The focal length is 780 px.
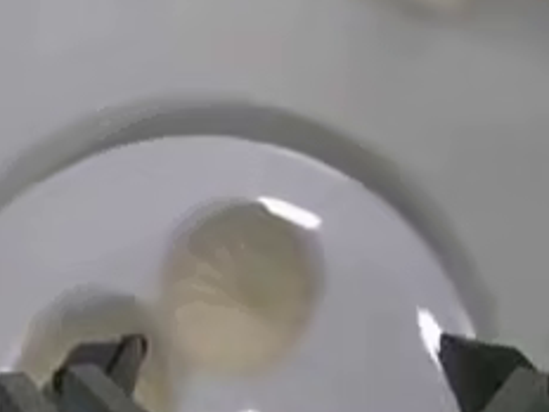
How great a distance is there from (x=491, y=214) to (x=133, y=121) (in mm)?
211

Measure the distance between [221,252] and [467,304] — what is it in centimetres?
14.6

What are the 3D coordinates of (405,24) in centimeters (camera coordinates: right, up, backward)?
(7.6, 10.5, -44.5)

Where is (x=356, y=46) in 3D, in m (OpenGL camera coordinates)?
(0.046, 0.091, -0.440)

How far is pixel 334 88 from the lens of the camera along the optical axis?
438 mm

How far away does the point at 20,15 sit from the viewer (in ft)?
1.35

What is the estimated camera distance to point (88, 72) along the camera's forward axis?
16.36 inches

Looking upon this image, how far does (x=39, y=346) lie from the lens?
1.329 feet

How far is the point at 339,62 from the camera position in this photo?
43.8 cm

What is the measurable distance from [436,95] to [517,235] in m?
0.09

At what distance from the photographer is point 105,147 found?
1.366 ft

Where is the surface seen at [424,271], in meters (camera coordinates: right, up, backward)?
(0.080, -0.034, -0.419)

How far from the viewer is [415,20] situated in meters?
0.45

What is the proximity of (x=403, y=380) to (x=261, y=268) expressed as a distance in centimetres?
10.1

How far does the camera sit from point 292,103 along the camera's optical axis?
0.43m

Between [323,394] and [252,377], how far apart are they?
1.59 inches

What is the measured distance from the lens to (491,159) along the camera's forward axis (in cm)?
45.3

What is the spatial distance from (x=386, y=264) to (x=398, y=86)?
10.2 centimetres
